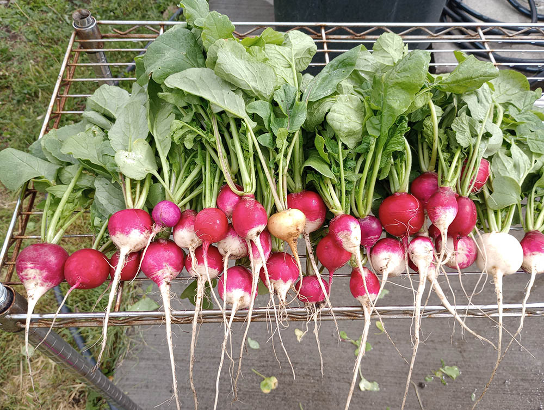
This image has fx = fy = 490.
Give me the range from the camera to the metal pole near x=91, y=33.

662 millimeters, roughly.

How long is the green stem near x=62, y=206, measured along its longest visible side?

Maybe 87 millimeters.

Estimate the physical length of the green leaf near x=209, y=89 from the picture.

About 79 millimeters.

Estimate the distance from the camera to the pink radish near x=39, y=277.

It's about 476 millimeters away.

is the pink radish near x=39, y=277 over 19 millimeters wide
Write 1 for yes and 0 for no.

1

